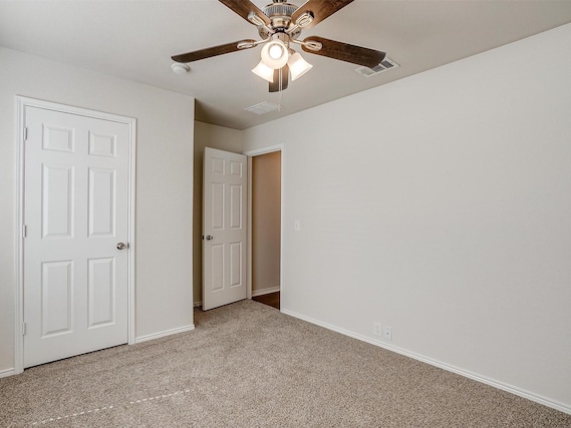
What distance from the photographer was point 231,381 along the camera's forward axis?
2.29 metres

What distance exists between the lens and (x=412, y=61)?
2521mm

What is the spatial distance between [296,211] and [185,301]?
63.6 inches

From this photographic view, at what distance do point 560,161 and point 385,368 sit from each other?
191 centimetres

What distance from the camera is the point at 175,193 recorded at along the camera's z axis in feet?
10.5

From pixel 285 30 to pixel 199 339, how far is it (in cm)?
276

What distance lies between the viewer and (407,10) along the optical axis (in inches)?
74.3

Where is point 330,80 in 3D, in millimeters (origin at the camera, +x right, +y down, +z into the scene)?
(407, -1216, 2864)

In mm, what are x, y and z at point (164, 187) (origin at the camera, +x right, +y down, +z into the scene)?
(-1238, -265, 3127)

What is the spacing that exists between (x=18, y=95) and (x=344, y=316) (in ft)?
11.4

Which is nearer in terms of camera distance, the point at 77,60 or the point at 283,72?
the point at 283,72

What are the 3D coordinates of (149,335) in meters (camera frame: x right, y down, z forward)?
(-1.34, 1.19, 3.01)

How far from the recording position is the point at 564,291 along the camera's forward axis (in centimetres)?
206

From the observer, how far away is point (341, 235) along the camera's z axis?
3316 millimetres

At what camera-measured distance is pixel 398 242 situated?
2.85m

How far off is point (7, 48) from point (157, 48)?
1.14m

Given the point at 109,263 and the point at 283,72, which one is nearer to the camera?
the point at 283,72

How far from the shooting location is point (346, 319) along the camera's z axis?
3.26 m

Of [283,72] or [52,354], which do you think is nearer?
[283,72]

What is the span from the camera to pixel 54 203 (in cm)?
251

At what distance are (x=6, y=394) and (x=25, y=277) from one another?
813mm

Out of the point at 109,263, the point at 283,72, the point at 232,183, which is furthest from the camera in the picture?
the point at 232,183

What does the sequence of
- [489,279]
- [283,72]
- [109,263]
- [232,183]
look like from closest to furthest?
[283,72] → [489,279] → [109,263] → [232,183]
